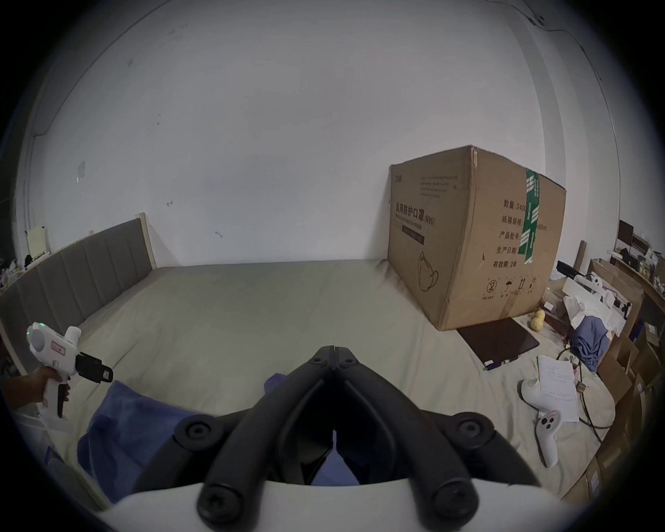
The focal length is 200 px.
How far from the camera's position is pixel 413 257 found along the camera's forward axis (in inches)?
27.51

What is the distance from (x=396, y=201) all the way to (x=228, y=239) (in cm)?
89.4

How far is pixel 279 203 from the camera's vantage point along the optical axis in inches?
36.81

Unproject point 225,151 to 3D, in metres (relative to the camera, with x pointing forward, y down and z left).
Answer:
(0.806, -0.592, 0.547)

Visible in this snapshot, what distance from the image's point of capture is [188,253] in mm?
996

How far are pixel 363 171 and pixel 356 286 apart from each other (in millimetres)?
564

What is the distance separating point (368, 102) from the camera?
0.746 metres

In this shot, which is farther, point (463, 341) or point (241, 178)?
point (241, 178)

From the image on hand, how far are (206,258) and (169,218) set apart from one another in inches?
14.37

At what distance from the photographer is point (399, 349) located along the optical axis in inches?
17.40

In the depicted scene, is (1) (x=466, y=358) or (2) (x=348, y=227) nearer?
(1) (x=466, y=358)

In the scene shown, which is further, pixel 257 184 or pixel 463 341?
pixel 257 184

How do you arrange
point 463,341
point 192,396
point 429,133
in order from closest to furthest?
point 192,396 < point 463,341 < point 429,133

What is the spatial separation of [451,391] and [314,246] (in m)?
0.877

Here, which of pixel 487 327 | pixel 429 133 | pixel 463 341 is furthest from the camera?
pixel 429 133

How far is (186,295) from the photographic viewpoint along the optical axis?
672 mm

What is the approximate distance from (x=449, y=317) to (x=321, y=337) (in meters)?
0.358

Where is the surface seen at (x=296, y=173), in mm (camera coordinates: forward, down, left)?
(881, -454, 174)

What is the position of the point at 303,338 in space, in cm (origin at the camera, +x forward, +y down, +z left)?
(49.2, 18.8, 7.4)

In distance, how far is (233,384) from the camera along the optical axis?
0.339m

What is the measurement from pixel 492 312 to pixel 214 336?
842 millimetres

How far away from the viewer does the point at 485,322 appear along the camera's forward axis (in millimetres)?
494

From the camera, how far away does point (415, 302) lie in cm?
64.1
